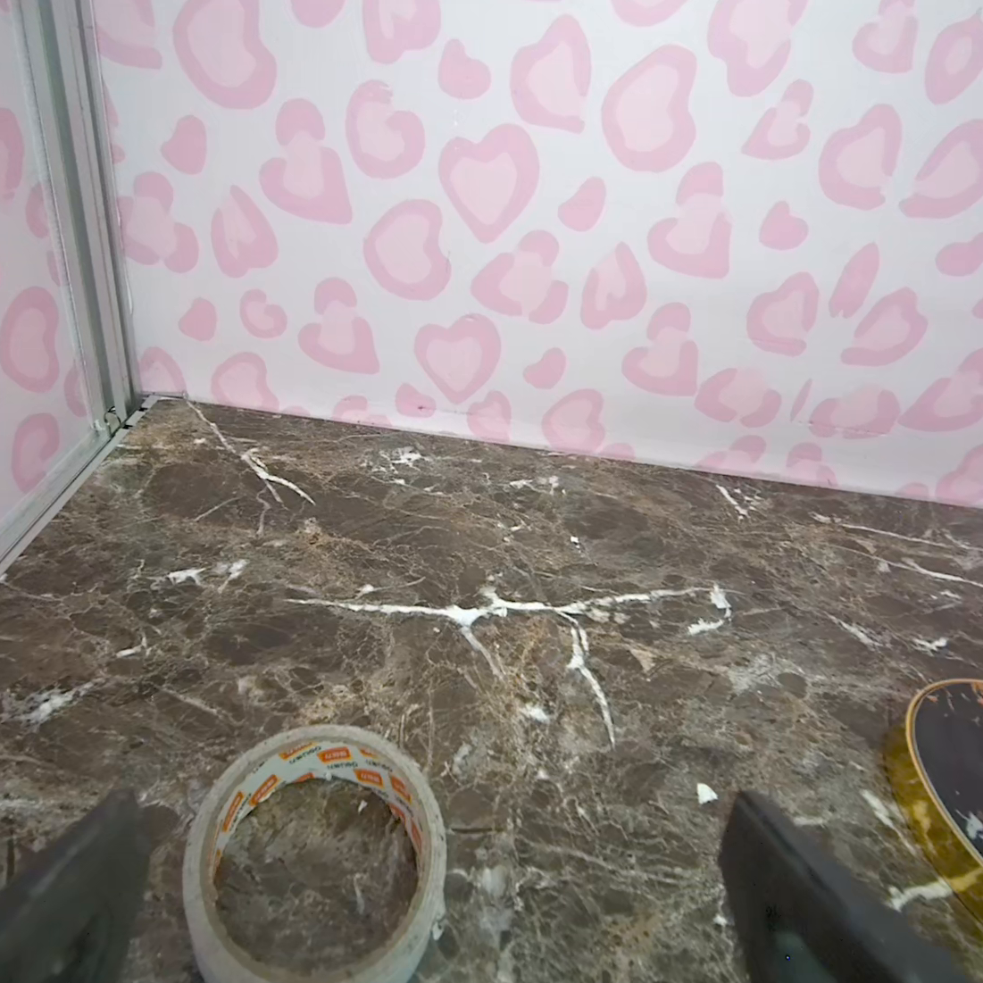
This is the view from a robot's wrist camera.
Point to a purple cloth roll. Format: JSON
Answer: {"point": null}
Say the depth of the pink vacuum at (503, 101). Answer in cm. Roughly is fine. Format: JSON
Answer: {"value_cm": null}
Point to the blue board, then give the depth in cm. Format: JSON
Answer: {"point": null, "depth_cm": null}
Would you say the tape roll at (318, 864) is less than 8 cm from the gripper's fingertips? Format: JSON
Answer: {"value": false}
